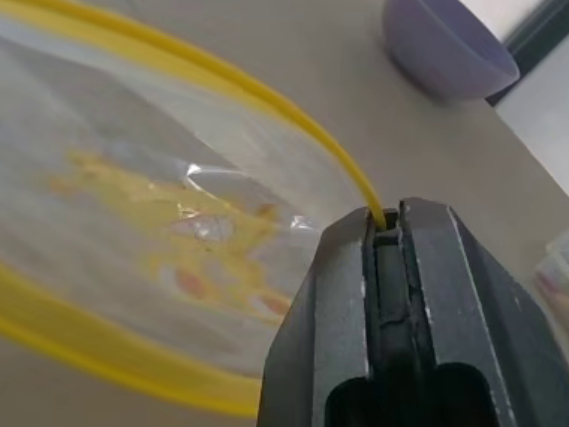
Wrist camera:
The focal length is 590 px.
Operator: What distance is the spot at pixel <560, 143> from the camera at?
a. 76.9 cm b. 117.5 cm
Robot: a. 76.9 cm
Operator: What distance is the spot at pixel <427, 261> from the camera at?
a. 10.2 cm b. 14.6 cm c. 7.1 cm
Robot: c. 7.1 cm
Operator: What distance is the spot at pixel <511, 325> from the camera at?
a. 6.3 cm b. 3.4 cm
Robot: a. 6.3 cm
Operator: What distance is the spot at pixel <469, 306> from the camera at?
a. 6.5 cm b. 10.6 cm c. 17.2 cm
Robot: a. 6.5 cm
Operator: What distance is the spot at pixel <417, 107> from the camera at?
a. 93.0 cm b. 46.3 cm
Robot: b. 46.3 cm
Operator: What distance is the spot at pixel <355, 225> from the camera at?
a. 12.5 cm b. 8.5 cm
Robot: b. 8.5 cm
